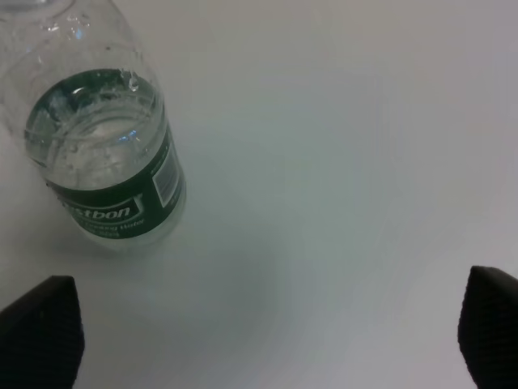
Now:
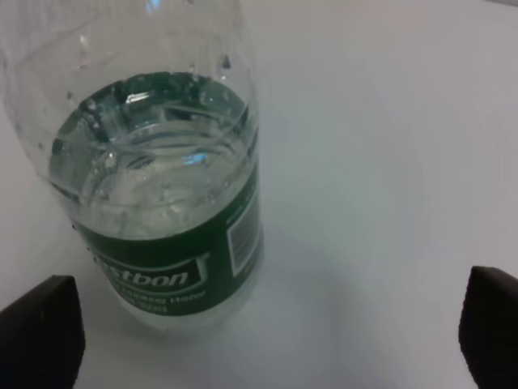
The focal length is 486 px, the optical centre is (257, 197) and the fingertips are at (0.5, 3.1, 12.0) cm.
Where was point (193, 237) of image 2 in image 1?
[129, 185]
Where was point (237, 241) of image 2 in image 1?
[161, 184]
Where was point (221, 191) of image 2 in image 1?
[143, 154]
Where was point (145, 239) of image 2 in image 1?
[97, 189]
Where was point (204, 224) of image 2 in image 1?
[135, 176]
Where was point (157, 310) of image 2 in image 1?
[112, 235]
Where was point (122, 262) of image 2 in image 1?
[82, 204]
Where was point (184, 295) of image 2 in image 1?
[130, 223]
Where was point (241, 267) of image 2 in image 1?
[167, 200]
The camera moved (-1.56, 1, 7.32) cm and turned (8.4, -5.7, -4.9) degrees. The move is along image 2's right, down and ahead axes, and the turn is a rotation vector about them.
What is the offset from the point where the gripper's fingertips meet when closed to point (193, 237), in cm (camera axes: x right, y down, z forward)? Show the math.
Match in image 1: (129, 185)
Lens distortion: small, but the parallax is too slight for a reliable depth
Depth by eye ≈ 12.8 cm
Right of the camera = (x − centre x) × depth ÷ focal length = (193 − 257) × 12.8 ÷ 486 = -1.7 cm
Down from the camera = (y − centre y) × depth ÷ focal length = (237 − 197) × 12.8 ÷ 486 = 1.1 cm
Offset = (right, down, depth) − fingertips = (-1.7, 1.1, 12.8) − (0.5, 3.1, 12.0) = (-2.2, -2.0, 0.8) cm
Would closing now pinch that exact spot? no
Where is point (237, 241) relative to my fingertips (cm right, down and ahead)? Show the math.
Match in image 1: (161, 184)
Lens distortion: small
With the camera's turn undone = (161, 184) rotated by (-8.4, 5.7, 4.9) degrees = (208, 249)
Shift in x = 208 − 237 = -29 px
Pixels from centre = 208 − 257 = -49 px
Depth = (focal length × move right − pixels from centre × move ahead) ÷ shift = (486 × (-1.56) − (-49) × 7.32) ÷ (-29) = (-758.16 − (-358.68)) ÷ (-29) = -399.48 ÷ (-29) = 13.8 cm
Right of the camera = (x − centre x) × depth ÷ focal length = (237 − 257) × 13.8 ÷ 486 = -0.6 cm
Down from the camera = (y − centre y) × depth ÷ focal length = (241 − 197) × 13.8 ÷ 486 = 1.2 cm
Offset = (right, down, depth) − fingertips = (-0.6, 1.2, 13.8) − (0.5, 3.1, 12.0) = (-1.1, -1.9, 1.8) cm
Would closing now pinch that exact spot? no
